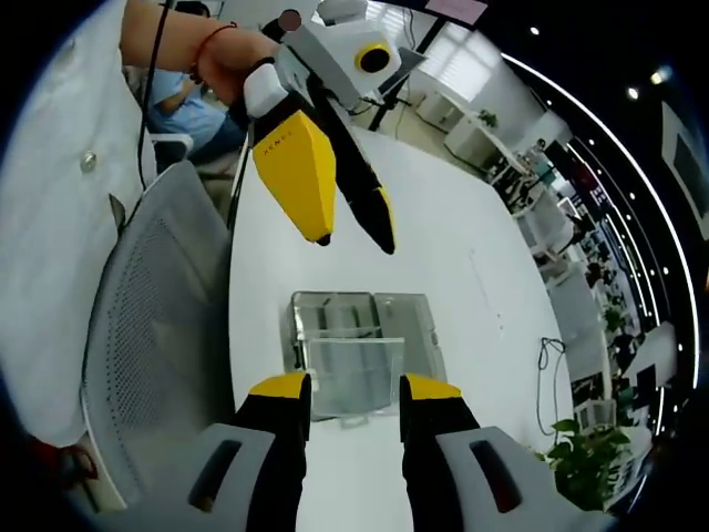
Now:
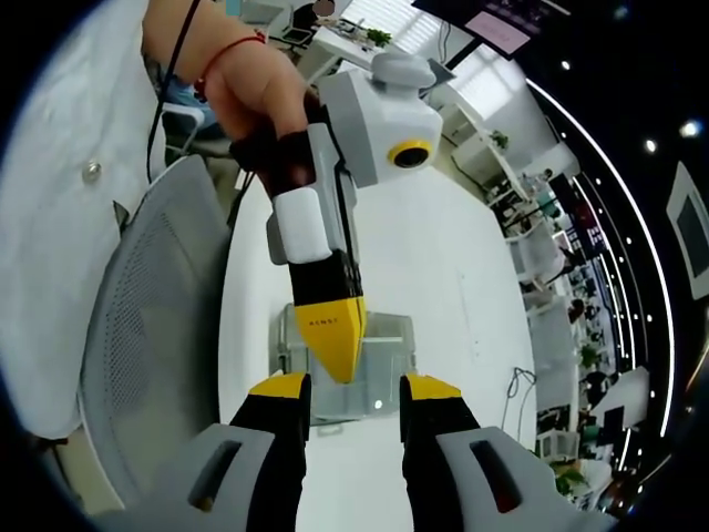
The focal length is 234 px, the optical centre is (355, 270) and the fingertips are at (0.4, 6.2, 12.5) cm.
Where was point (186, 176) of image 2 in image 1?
[179, 181]
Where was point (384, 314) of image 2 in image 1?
[398, 294]
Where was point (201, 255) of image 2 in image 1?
[204, 259]
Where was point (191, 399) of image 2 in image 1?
[203, 403]
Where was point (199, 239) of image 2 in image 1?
[201, 244]
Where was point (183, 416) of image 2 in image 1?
[195, 419]
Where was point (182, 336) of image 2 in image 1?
[191, 338]
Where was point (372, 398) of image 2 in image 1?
[393, 388]
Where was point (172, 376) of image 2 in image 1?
[182, 378]
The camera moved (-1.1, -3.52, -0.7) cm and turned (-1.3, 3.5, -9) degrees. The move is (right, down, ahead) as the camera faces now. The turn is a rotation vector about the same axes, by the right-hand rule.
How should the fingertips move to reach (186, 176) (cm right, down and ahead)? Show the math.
Same point in image 1: (179, 181)
Lens distortion: too large to triangulate
Depth ≈ 18.4 cm
Right of the camera ≈ -17.6 cm
Down from the camera ≈ -9.9 cm
Offset = (right, down, depth) - fingertips = (-17.6, -9.9, 18.4) - (0.4, 6.2, 12.5) = (-18.0, -16.1, 5.9) cm
If I closed now, would that point be between the fingertips? no
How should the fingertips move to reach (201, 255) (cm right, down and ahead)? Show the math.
Same point in image 1: (204, 259)
Lens distortion: too large to triangulate
Depth ≈ 26.3 cm
Right of the camera ≈ -20.5 cm
Down from the camera ≈ -2.0 cm
Offset = (right, down, depth) - fingertips = (-20.5, -2.0, 26.3) - (0.4, 6.2, 12.5) = (-20.9, -8.2, 13.8) cm
If I closed now, would that point be between the fingertips? no
